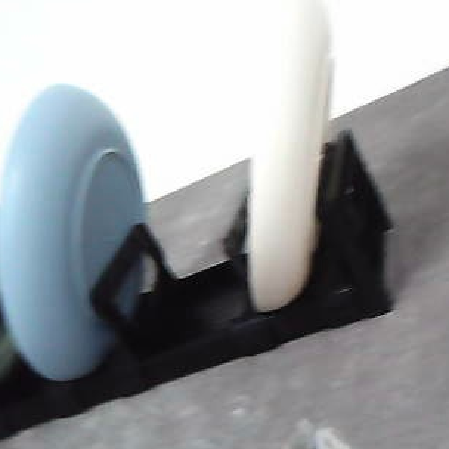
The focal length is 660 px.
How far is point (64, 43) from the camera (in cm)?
72.8
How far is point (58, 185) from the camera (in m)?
0.368
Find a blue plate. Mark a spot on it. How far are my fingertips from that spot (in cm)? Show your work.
Where the fingertips would meet: at (315, 445), depth ≈ 13.4 cm
Blue plate: at (73, 200), depth ≈ 38.0 cm
Forward = object depth - fingertip depth = 38.0 - 13.4 = 24.6 cm
Right of the fingertips ≈ -13.8 cm
Down from the fingertips ≈ -9.2 cm
Total distance = √(forward² + right² + down²) = √(24.6² + (-13.8)² + (-9.2)²) = 29.7 cm
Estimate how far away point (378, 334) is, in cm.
38.9
